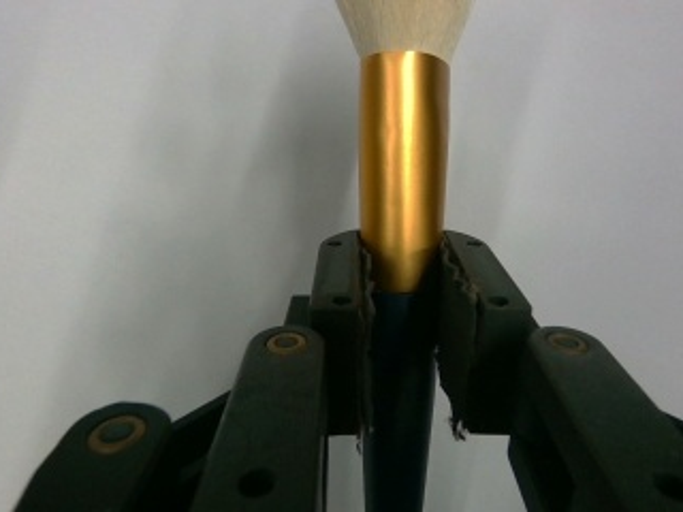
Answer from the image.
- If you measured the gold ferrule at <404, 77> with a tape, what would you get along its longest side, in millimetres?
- About 42 mm.
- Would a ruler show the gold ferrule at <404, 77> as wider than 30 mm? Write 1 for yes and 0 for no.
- 0
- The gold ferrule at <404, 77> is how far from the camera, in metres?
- I'd say 0.079 m.
